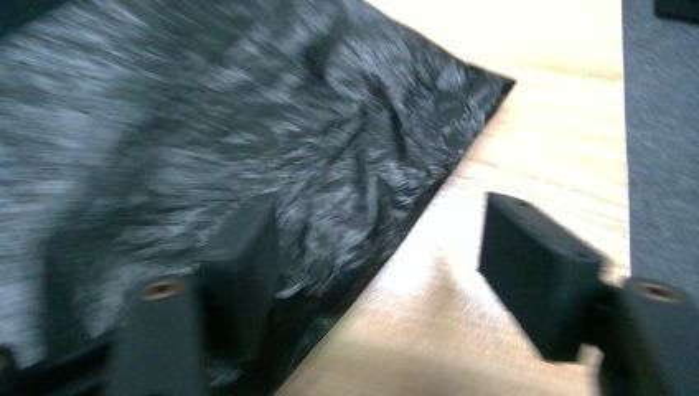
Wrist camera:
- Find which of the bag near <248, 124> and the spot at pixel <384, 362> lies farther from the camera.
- The bag near <248, 124>.
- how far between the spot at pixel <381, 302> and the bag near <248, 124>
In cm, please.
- Approx. 8.6 centimeters.
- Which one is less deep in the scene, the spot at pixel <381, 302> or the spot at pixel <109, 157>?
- The spot at pixel <381, 302>.
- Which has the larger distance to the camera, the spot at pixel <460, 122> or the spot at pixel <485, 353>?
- The spot at pixel <460, 122>.
